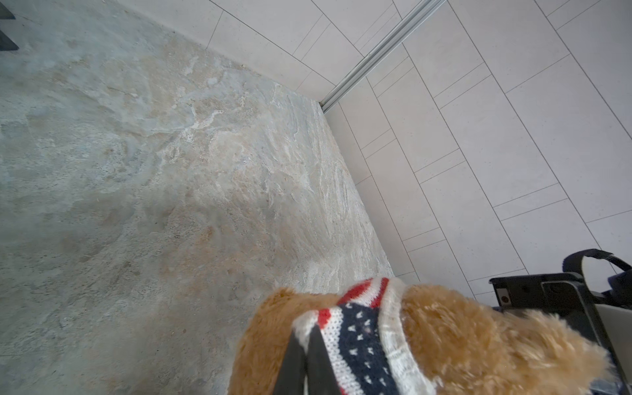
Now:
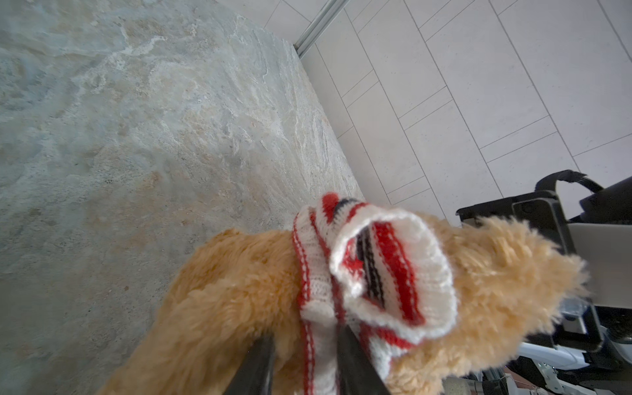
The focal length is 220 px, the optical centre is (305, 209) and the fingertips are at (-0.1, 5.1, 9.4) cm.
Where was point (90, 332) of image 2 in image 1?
[157, 370]
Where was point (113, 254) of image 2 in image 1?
[177, 300]
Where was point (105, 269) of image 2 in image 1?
[170, 313]
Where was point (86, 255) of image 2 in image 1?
[158, 300]
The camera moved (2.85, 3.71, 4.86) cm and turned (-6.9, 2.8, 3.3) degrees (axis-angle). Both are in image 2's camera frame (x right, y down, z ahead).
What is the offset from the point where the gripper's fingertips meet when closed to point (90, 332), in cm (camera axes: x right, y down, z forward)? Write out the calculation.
Match in image 1: (157, 370)
Lens distortion: small
Corrected for the turn = (157, 370) rotated by (6.9, -2.8, -3.3) degrees = (162, 345)
Shift in x = 162 - 90 = 72 px
Pixels from centre = 162 - 305 = -143 px
Depth = (focal length * move right - pixels from centre * move ahead) / shift = (220 * 2.85 - (-143) * 4.86) / 72 = (627 - (-694.98)) / 72 = 1321.98 / 72 = 18.4 cm
Right of the camera: about -18.0 cm
Down from the camera: about 9.6 cm
Offset = (right, down, depth) - fingertips = (-18.0, 9.6, 18.4) - (-0.1, 5.1, 9.4) = (-17.9, 4.5, 9.0) cm
Would the fingertips close on that exact spot? no
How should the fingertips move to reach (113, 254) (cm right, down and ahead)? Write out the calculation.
Match in image 1: (177, 300)
Lens distortion: small
Corrected for the turn = (177, 300) rotated by (6.9, -2.8, -3.3) degrees = (173, 280)
Shift in x = 173 - 113 = 60 px
Pixels from centre = 173 - 305 = -132 px
Depth = (focal length * move right - pixels from centre * move ahead) / shift = (220 * 2.85 - (-132) * 4.86) / 60 = (627 - (-641.52)) / 60 = 1268.52 / 60 = 21.1 cm
Right of the camera: about -18.3 cm
Down from the camera: about 3.9 cm
Offset = (right, down, depth) - fingertips = (-18.3, 3.9, 21.1) - (-0.1, 5.1, 9.4) = (-18.2, -1.2, 11.7) cm
Would the fingertips close on that exact spot? no
